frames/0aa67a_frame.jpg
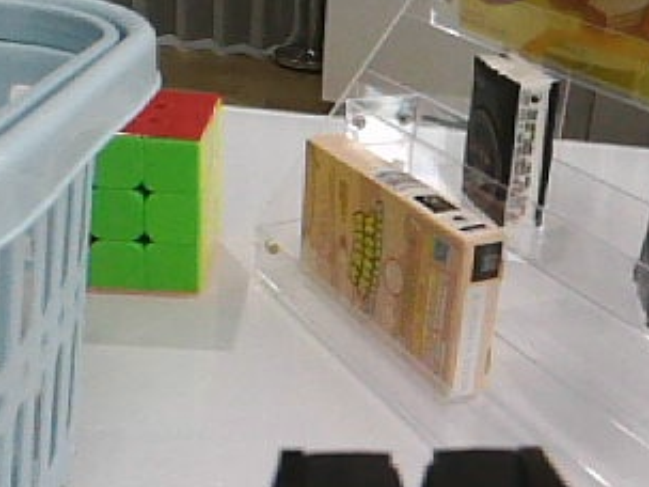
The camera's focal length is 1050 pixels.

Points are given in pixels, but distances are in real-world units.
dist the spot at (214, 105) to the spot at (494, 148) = 7.2 inches.
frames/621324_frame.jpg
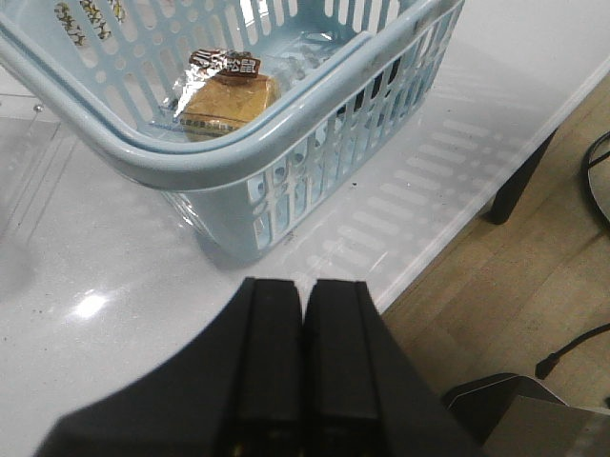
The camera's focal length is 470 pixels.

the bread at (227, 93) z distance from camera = 16.2 inches.
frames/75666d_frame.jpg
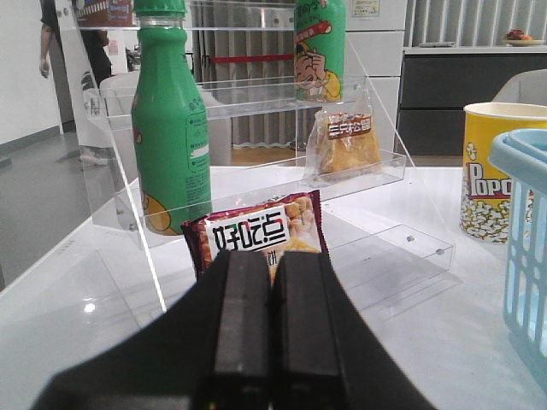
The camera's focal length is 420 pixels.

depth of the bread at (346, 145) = 19.4 inches.
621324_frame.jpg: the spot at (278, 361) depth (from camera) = 3.3 inches.
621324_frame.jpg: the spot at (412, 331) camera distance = 44.2 inches.
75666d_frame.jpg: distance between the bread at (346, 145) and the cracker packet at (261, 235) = 7.0 inches.
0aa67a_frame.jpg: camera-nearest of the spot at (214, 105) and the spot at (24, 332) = The spot at (24, 332).
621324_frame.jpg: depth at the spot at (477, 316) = 44.6 inches.
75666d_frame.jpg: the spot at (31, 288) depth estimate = 19.4 inches.
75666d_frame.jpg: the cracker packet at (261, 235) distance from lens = 14.8 inches.
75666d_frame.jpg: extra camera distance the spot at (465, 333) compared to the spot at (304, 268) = 11.8 inches.
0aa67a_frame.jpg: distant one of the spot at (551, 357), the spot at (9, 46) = The spot at (551, 357).
